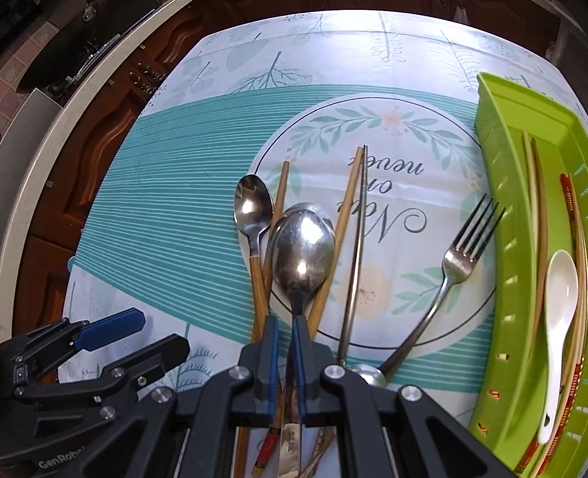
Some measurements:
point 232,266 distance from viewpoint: 16.8 cm
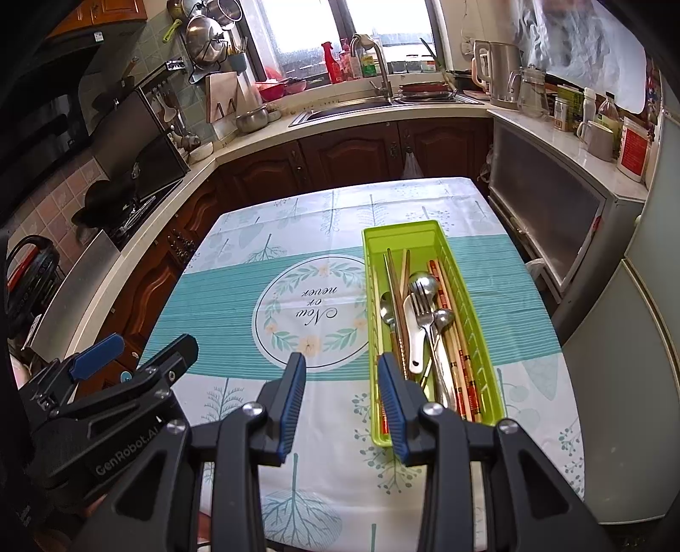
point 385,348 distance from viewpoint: 29.3 cm
